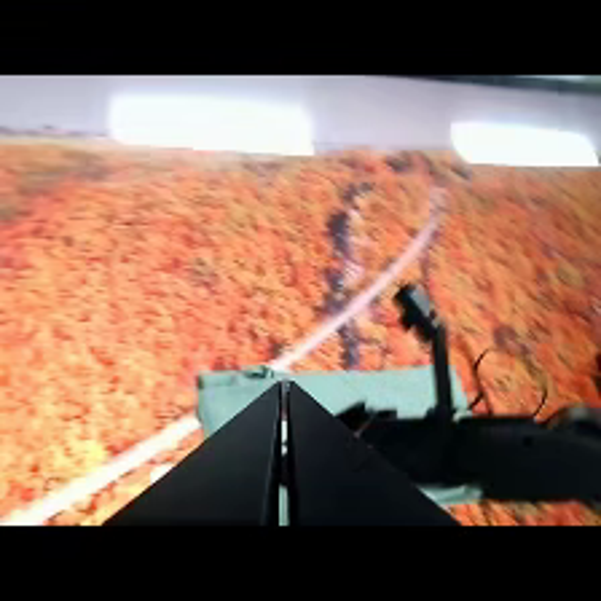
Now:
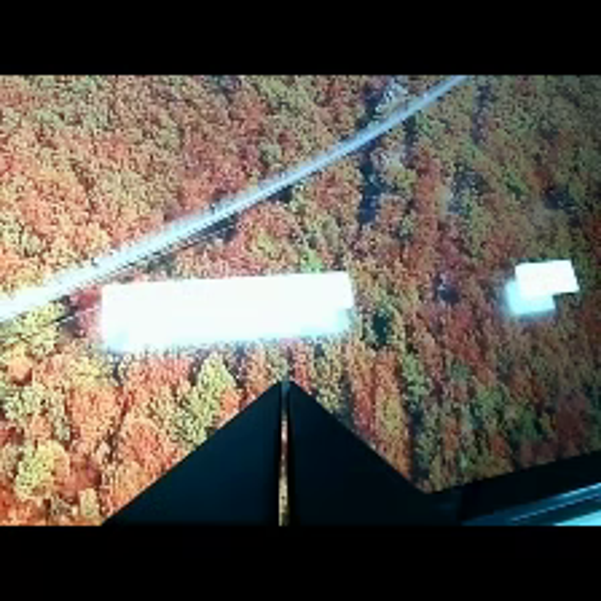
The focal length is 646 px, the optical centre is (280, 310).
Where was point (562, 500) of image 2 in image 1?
out of view
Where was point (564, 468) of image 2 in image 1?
out of view
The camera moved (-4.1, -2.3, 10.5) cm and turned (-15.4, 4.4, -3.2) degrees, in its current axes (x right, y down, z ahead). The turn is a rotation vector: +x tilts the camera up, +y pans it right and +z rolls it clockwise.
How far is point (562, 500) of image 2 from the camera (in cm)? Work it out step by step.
Same point in image 1: out of view, so can't triangulate
Depth by eye: about 68.3 cm
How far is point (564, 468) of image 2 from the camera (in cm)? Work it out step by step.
Same point in image 1: out of view, so can't triangulate
Depth by eye: about 69.1 cm
